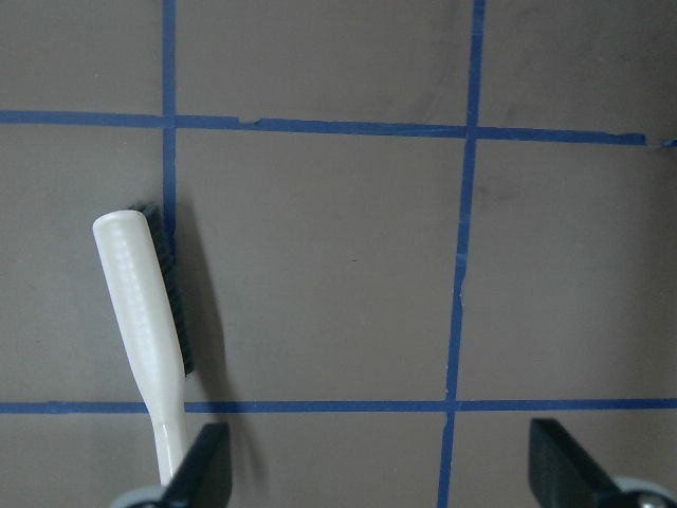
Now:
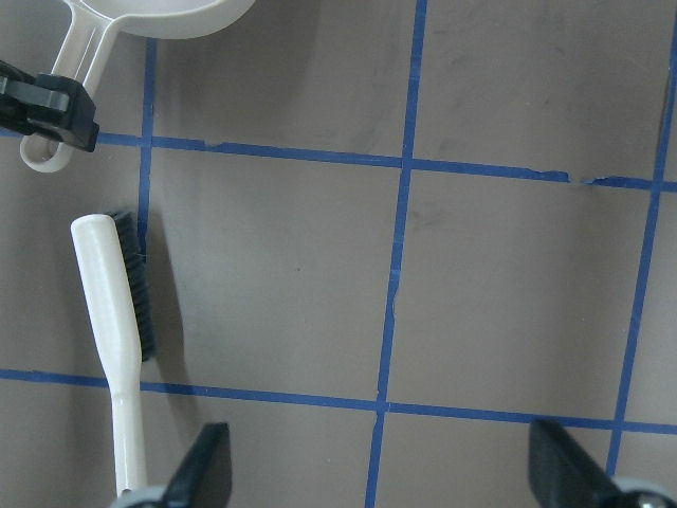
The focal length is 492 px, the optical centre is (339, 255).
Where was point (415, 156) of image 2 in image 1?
[480, 123]
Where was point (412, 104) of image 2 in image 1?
[474, 64]
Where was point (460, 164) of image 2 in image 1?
[530, 131]
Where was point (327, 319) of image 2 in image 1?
[388, 314]
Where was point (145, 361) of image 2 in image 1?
[187, 379]
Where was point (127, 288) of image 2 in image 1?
[165, 296]
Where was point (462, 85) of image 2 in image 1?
[530, 40]
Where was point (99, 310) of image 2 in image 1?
[134, 325]
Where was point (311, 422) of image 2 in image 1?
[375, 430]
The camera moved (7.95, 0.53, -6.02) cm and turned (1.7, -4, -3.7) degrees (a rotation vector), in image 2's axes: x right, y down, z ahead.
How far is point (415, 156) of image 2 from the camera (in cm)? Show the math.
Same point in image 1: (480, 123)
Lens distortion: small
With the camera's turn undone = (480, 123) rotated by (-1.7, 4, 3.7) degrees = (525, 146)
Disparity in x = 525 - 415 = 110 px
Pixels from centre = 525 - 339 = 186 px
Depth = (focal length * move right - pixels from centre * move ahead) / disparity = (492 * 7.95 - 186 * (-6.02)) / 110 = (3911.4 - (-1119.72)) / 110 = 5031.12 / 110 = 45.7 cm
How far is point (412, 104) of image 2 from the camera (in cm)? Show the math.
Same point in image 1: (474, 64)
Lens distortion: small
With the camera's turn undone = (474, 64) rotated by (-1.7, 4, 3.7) degrees = (522, 87)
Disparity in x = 522 - 412 = 110 px
Pixels from centre = 522 - 339 = 183 px
Depth = (focal length * move right - pixels from centre * move ahead) / disparity = (492 * 7.95 - 183 * (-6.02)) / 110 = (3911.4 - (-1101.66)) / 110 = 5013.06 / 110 = 45.6 cm
